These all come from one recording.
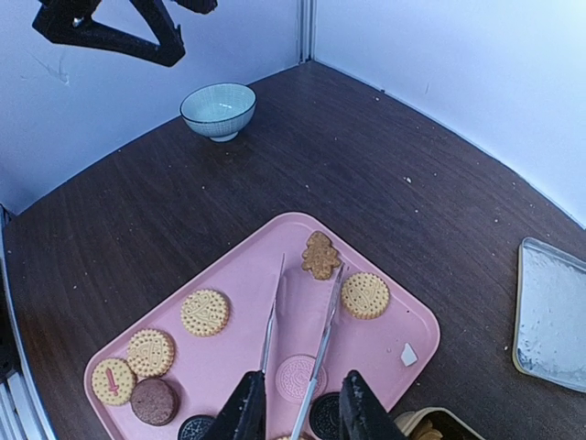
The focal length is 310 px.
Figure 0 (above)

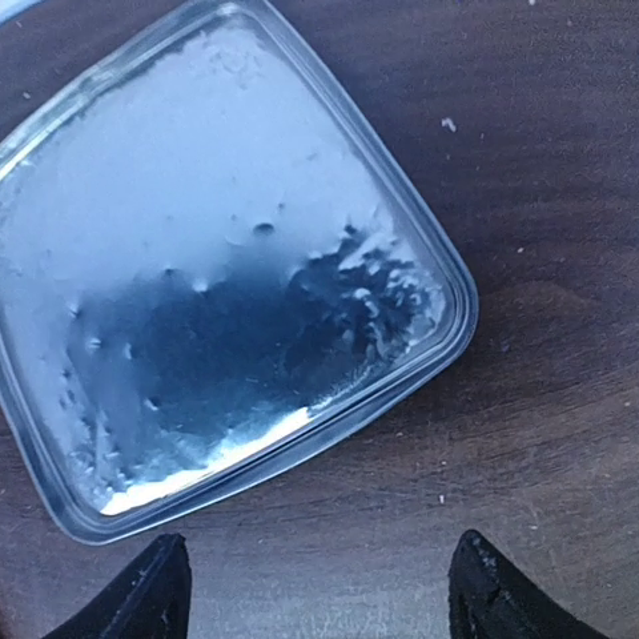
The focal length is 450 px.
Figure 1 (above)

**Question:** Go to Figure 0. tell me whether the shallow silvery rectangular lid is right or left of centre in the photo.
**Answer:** right

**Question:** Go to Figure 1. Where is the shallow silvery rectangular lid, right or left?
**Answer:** left

